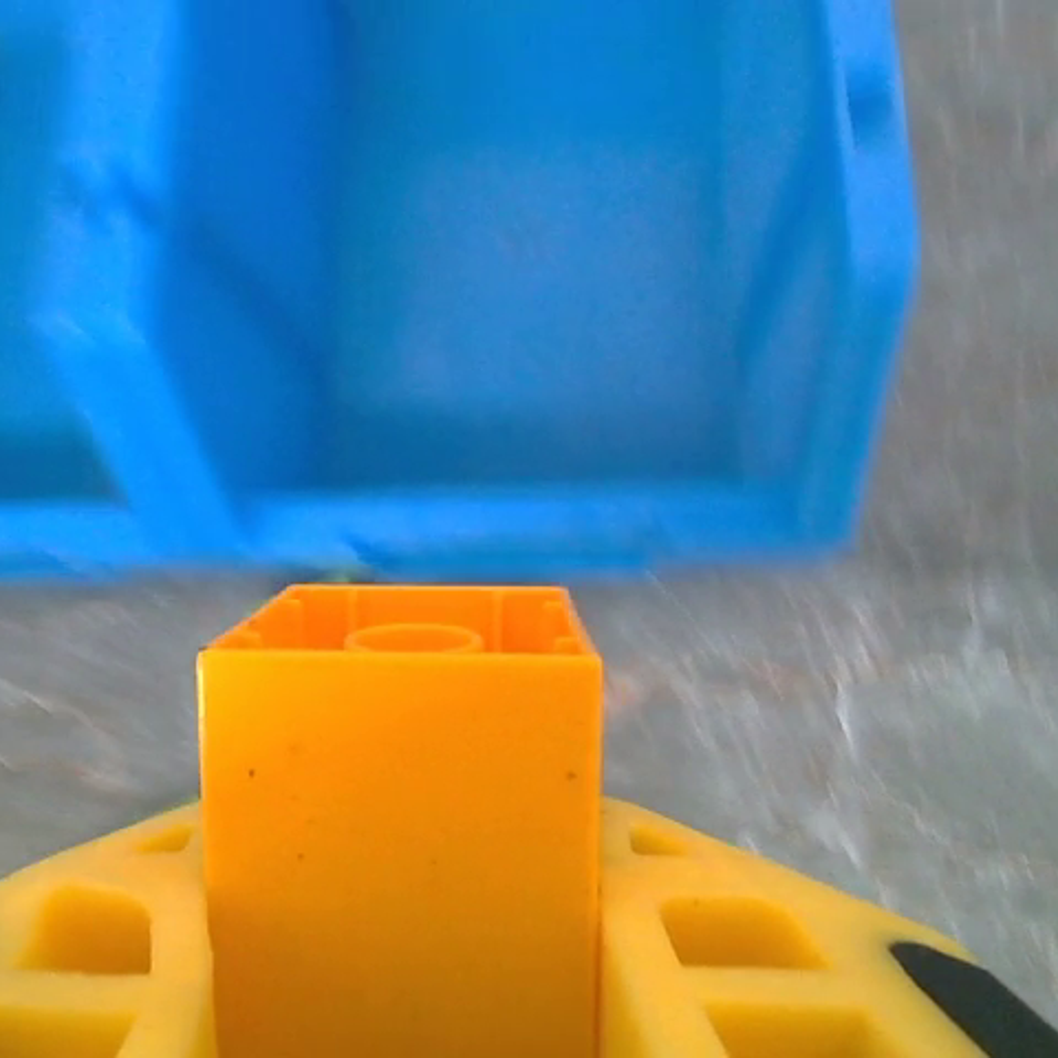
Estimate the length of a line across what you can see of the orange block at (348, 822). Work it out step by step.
Actual size ≈ 3.1 cm
Edge pixels: (206, 822), (598, 822)
Apparent size = 598 - 206 = 392 px
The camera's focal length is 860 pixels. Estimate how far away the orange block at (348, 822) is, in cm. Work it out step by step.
Depth = focal length * actual size / apparent size = 860 * 3.1 / 392 = 6.8 cm
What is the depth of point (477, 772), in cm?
6.7
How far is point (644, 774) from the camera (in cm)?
23.6
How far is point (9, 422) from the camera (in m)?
0.305
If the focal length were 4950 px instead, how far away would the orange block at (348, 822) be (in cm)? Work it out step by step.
Depth = focal length * actual size / apparent size = 4950 * 3.1 / 392 = 39.1 cm
